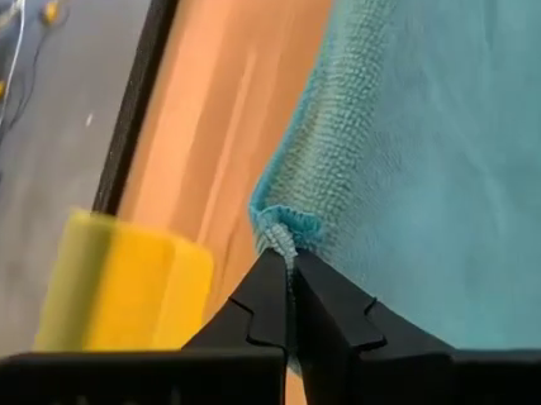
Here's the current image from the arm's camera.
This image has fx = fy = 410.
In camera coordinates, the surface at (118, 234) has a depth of 0.50 m.
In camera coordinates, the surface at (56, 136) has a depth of 2.35 m.
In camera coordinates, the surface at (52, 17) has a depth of 2.70 m.
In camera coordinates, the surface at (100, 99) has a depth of 2.18 m.
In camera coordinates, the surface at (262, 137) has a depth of 0.43 m.
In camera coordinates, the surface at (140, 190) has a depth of 0.51 m.
